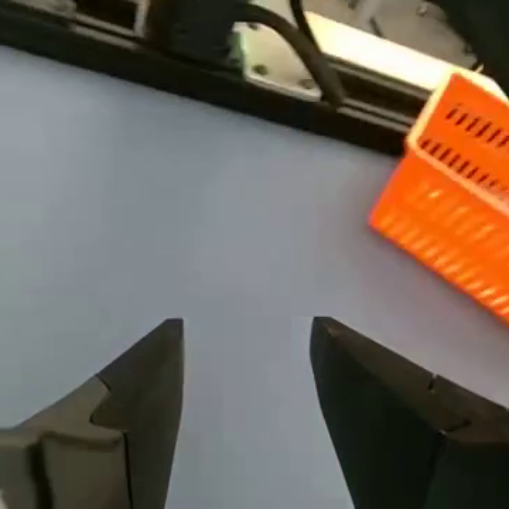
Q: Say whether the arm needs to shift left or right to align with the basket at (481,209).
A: right
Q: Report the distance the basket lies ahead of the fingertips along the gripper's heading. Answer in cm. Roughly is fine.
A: 11 centimetres
